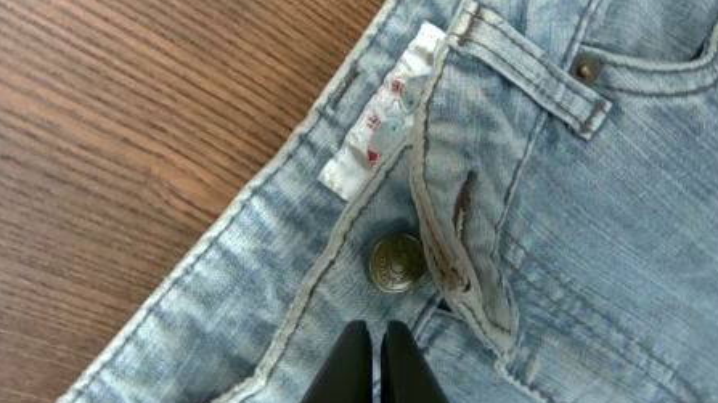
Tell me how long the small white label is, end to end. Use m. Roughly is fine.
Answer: 0.05 metres
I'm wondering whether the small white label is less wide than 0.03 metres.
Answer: Yes
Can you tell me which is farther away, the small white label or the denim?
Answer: The denim
